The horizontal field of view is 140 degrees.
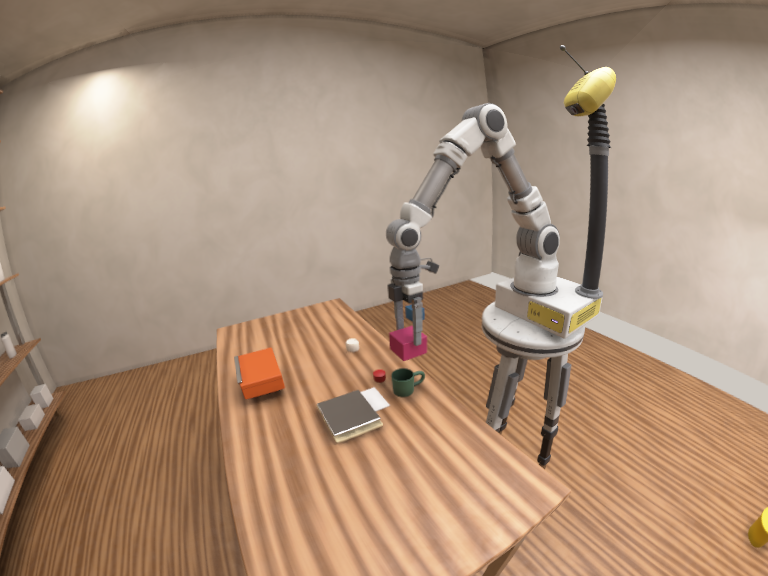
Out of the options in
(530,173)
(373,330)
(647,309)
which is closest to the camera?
(373,330)

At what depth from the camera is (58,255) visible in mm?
1652

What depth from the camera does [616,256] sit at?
2.421 meters

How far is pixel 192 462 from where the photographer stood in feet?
4.497

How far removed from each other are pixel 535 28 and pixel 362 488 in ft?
12.985

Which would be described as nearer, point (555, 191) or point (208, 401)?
point (208, 401)

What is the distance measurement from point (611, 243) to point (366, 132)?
257.4 cm

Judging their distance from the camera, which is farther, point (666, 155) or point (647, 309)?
point (647, 309)

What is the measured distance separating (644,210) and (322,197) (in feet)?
9.611

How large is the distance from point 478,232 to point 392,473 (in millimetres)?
3516

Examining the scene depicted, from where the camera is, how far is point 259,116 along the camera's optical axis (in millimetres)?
2235

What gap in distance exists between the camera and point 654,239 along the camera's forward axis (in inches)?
79.52

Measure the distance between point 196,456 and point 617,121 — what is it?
408.6 cm

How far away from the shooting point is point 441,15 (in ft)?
7.321

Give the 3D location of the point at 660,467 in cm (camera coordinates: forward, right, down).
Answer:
(99.9, 145.2, 94.3)

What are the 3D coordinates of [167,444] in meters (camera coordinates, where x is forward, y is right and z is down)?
(1.470, -1.353, 0.978)

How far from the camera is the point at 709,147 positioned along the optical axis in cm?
131.4

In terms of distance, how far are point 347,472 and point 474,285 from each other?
3.319 metres

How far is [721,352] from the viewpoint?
1511 mm

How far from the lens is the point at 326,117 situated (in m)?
2.503

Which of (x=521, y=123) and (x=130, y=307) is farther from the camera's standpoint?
(x=521, y=123)

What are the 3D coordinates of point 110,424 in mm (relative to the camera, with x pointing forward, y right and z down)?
(1536, -2010, 1003)

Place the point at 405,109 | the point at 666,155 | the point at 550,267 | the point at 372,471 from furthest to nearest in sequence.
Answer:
the point at 405,109
the point at 666,155
the point at 550,267
the point at 372,471
